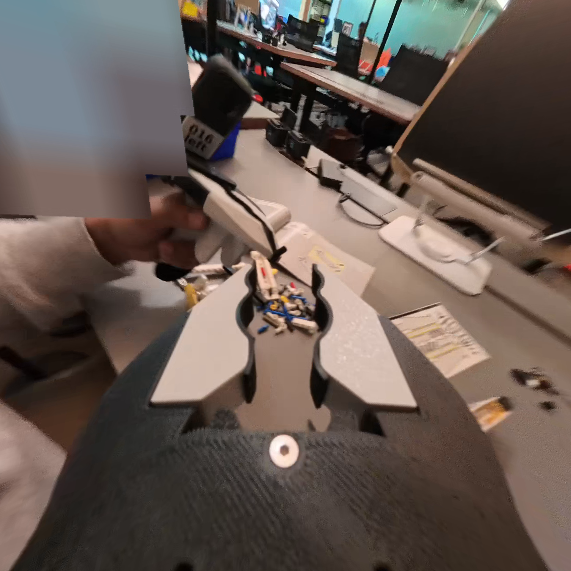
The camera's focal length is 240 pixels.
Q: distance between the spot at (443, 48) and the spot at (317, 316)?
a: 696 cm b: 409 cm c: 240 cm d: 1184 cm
a

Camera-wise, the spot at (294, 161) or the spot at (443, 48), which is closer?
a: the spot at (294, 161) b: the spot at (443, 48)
a

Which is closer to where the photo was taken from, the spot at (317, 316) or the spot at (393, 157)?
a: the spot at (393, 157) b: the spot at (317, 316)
b

